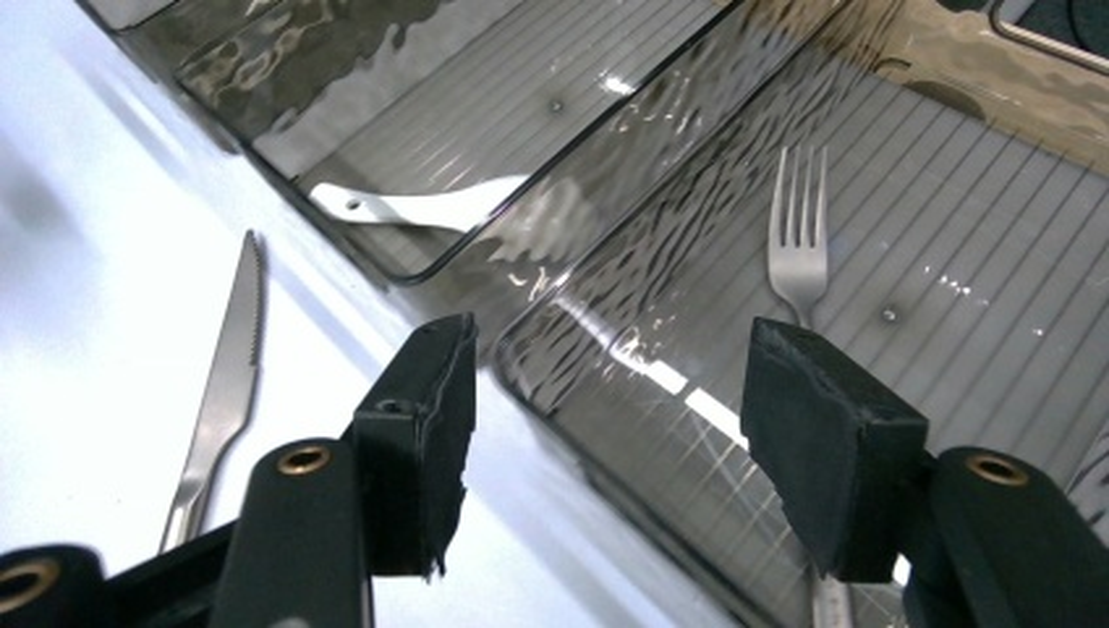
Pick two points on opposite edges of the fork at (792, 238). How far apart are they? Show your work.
Physical size ~ 2.2 cm
Opposite edges: (770, 238), (825, 238)
Size in the image = 825 - 770 = 55 px
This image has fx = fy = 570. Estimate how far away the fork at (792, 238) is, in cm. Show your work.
Depth = focal length * physical size / size in the image = 570 * 2.2 / 55 = 22.8 cm
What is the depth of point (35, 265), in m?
0.29
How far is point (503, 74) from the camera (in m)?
0.30
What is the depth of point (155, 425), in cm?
24.0
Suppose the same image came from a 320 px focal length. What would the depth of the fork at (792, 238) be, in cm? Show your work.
Depth = focal length * physical size / size in the image = 320 * 2.2 / 55 = 12.8 cm
